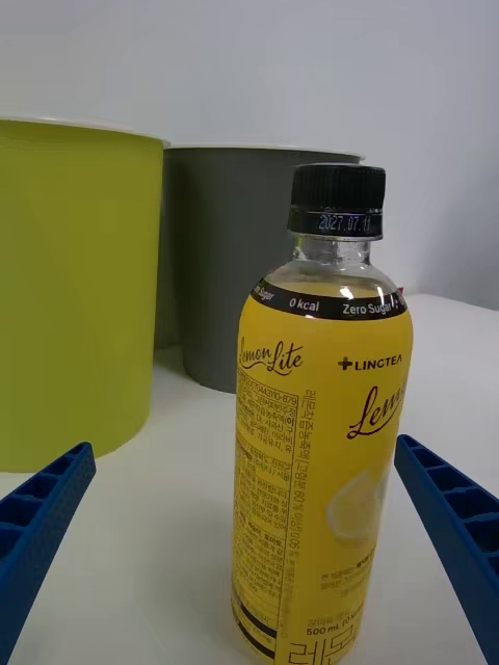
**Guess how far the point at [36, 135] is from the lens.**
20.9 centimetres

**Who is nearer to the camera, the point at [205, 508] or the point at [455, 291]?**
the point at [205, 508]

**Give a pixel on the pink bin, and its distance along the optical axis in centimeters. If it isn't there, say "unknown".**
unknown

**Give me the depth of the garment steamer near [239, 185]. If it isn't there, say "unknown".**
unknown

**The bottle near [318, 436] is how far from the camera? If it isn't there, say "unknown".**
13.2 centimetres

